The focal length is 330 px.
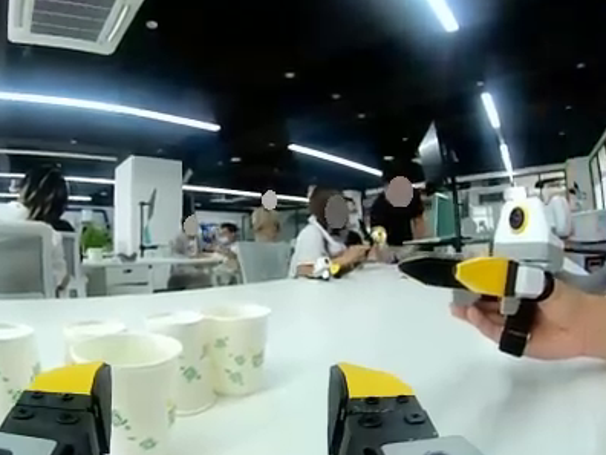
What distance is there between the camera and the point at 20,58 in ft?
6.173

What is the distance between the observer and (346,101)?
3784 millimetres

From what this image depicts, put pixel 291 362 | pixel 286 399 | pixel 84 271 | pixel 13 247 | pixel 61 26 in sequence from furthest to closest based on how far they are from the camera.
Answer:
pixel 84 271 → pixel 61 26 → pixel 13 247 → pixel 291 362 → pixel 286 399

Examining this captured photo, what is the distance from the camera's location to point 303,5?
6.919 ft

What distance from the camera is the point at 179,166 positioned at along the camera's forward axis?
222.31 inches

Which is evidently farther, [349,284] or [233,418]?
[349,284]

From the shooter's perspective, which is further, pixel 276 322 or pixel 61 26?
pixel 61 26

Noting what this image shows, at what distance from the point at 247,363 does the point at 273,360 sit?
0.403 feet

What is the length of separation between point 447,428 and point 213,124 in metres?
4.418

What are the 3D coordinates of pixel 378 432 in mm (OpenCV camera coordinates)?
(23, 54, 73)

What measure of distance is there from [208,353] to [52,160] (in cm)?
611.9

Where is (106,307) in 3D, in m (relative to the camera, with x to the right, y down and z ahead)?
(-0.459, 0.196, 0.653)

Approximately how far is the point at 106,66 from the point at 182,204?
3407 mm

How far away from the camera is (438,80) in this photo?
10.699 ft

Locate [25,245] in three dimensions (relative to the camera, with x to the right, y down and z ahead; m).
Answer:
(-0.979, 0.074, 0.846)

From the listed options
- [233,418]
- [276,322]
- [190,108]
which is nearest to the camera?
[233,418]

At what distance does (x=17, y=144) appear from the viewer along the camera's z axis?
3.709 meters

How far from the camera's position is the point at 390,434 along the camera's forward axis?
7.2cm

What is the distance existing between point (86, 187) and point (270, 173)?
356.1 centimetres

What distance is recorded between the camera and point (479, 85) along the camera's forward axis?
3.294 meters

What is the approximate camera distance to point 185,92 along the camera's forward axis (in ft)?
10.581

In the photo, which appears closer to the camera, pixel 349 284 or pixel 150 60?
pixel 349 284

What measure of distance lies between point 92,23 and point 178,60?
1057 millimetres
